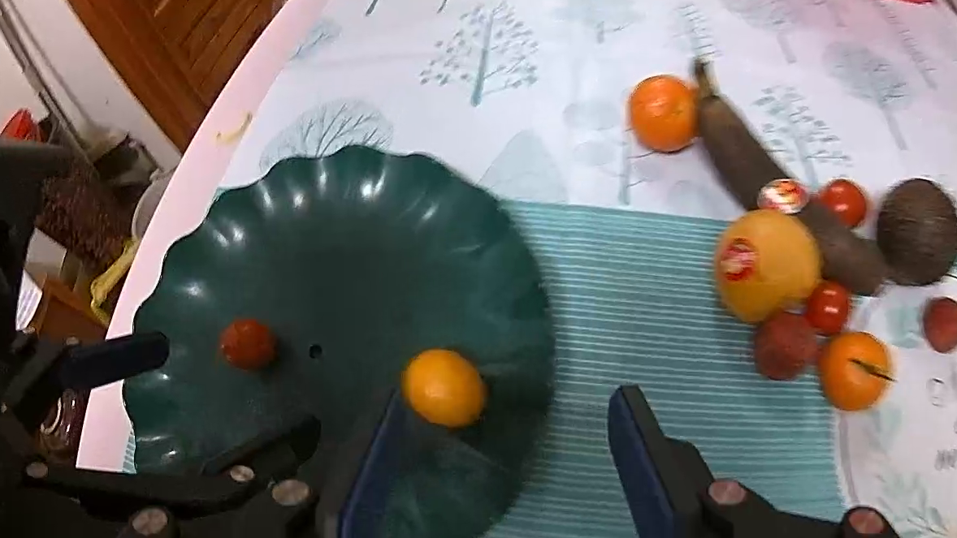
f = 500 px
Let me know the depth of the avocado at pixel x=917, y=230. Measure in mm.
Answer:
196 mm
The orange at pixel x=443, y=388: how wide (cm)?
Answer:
3.8 cm
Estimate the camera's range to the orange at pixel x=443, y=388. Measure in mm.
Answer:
202 mm
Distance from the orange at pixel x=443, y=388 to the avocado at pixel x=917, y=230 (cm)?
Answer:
25.3 cm
